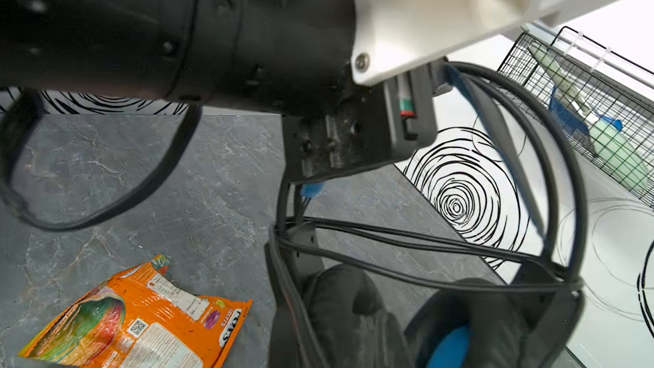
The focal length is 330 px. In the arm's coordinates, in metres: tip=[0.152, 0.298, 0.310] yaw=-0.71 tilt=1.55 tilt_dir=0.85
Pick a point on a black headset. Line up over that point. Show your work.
Black headset: at (355, 308)
Spot straight below the gripper: below the picture
Gap right in the picture ≈ 0.027 m
Gap up in the picture ≈ 0.071 m
Picture right, in the arm's axes = (cos(yaw), sin(yaw)) = (cos(-0.71), sin(-0.71)) = (0.758, -0.652)
Picture up, in the arm's axes = (-sin(yaw), cos(yaw)) = (0.652, 0.758)
Move = gap right × picture right + gap up × picture up = 0.027 × (0.758, -0.652) + 0.071 × (0.652, 0.758) = (0.067, 0.036) m
Goal = tip + move = (0.152, 0.298) + (0.067, 0.036) = (0.219, 0.334) m
Distance to move = √(0.067² + 0.036²) = 0.076 m
Lined up to begin with (within 0.02 m)? 0.076 ≥ 0.02, so no
